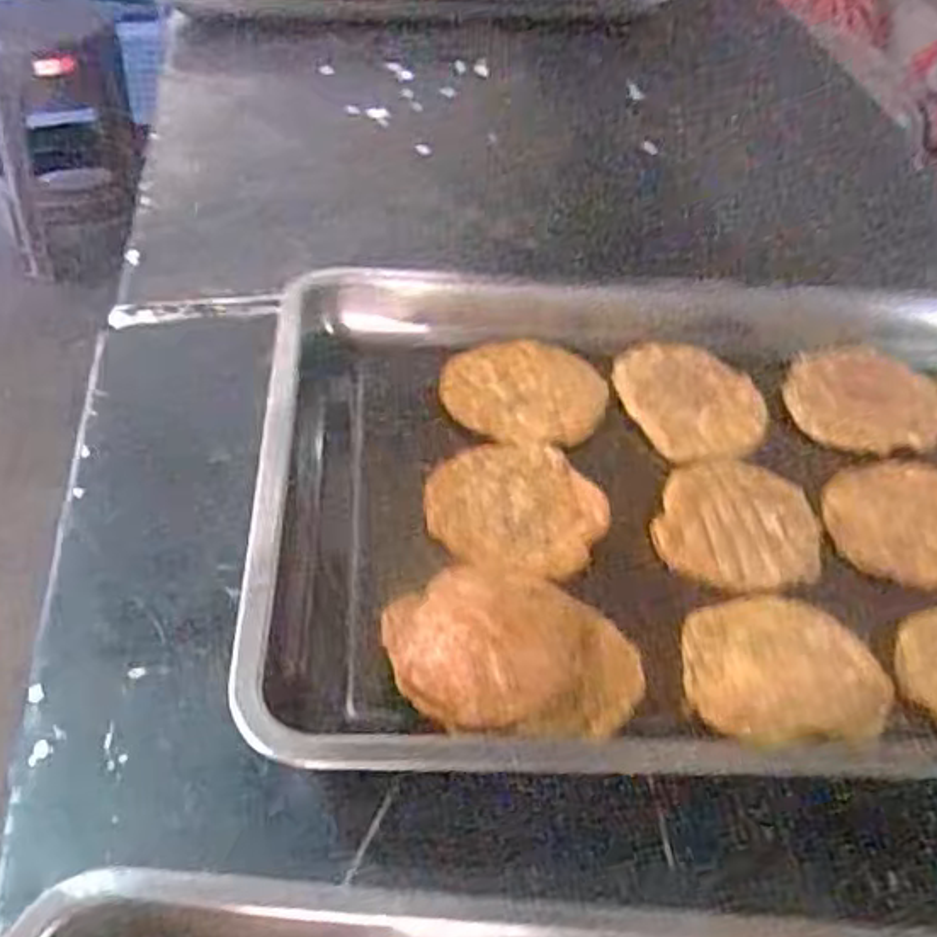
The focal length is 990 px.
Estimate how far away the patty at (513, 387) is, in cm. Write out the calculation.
Opposite edges: (438, 384), (609, 400)
Actual span ≈ 11.4 cm
Span in pixels = √((609 - 438)² + (400 - 384)²) = 172 px
Depth = focal length · actual span / span in pixels = 990 · 11.4 / 172 = 65.6 cm
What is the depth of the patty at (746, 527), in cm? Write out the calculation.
Opposite edges: (649, 529), (822, 529)
Actual span ≈ 10.1 cm
Span in pixels = 822 - 649 = 173 px
Depth = focal length · actual span / span in pixels = 990 · 10.1 / 173 = 57.8 cm
